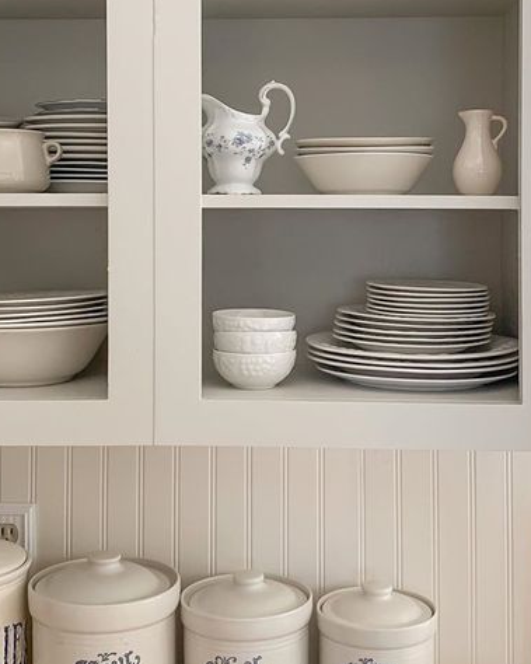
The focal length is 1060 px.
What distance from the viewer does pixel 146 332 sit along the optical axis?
1.22m

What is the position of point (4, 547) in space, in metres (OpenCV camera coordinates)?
(-0.35, 0.29, 1.44)

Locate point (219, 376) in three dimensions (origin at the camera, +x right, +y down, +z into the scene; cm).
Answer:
(-6, 6, 136)

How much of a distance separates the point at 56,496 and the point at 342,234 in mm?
563

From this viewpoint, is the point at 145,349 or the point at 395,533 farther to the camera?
the point at 395,533

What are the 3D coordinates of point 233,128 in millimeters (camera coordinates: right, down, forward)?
(-39, -246, 1270)

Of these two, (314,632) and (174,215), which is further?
(314,632)

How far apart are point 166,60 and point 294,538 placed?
2.37 feet

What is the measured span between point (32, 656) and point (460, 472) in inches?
25.1

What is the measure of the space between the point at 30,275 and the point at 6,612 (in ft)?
1.52

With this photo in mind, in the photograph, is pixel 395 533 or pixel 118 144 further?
pixel 395 533

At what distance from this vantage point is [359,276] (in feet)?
4.99

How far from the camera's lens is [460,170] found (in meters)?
1.27

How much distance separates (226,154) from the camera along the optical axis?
1274 millimetres

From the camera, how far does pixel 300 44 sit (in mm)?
1491

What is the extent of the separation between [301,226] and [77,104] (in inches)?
14.5

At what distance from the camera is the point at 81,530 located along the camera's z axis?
1564mm

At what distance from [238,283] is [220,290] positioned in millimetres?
28

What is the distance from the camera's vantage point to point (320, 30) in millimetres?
1486

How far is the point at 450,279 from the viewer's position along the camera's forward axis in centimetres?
151

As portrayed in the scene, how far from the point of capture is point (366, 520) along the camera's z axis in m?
1.55
